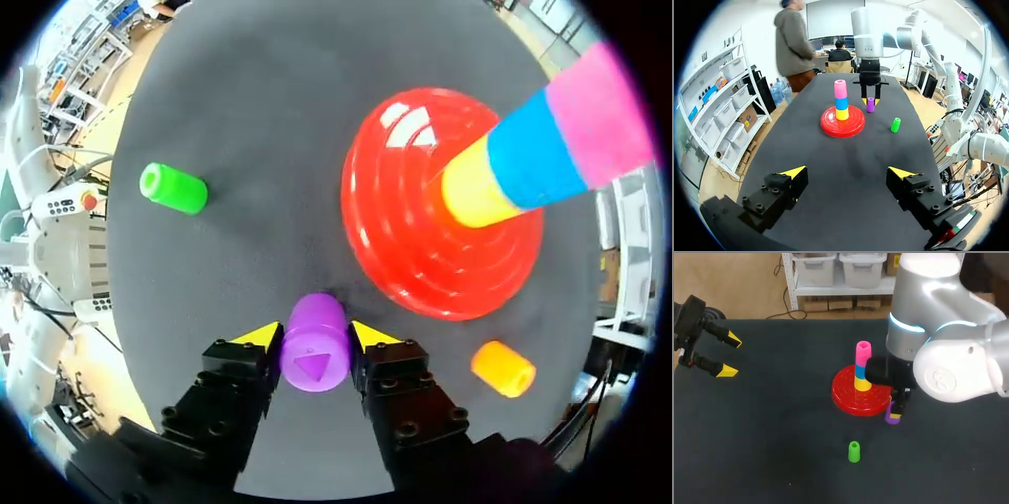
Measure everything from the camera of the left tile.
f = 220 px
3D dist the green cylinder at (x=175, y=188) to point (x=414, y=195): 15.3 centimeters
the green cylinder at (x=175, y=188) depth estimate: 12.2 centimeters
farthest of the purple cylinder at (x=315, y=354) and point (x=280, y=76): point (x=280, y=76)
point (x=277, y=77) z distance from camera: 15.6 centimeters
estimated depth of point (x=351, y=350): 9.1 centimeters
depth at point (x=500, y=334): 13.2 centimeters
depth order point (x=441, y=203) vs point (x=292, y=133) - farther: point (x=292, y=133)
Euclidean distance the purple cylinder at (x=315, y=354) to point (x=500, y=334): 16.5 centimeters
